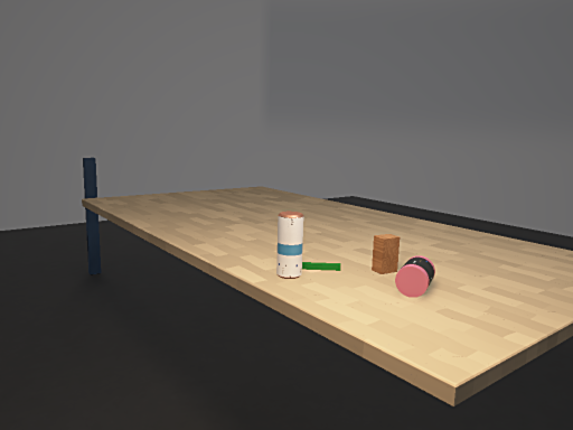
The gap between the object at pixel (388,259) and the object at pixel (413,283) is 4.9 cm.
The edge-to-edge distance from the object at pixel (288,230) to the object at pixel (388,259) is 16.4 cm.
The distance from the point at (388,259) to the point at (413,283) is 14.6 cm.
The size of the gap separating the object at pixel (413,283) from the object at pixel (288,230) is 19.6 cm.
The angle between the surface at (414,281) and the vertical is 0 deg.
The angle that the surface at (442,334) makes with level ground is 0 deg.
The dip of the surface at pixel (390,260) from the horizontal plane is 90 deg.
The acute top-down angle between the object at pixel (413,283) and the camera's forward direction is 26 deg.
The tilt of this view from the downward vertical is 79 deg.
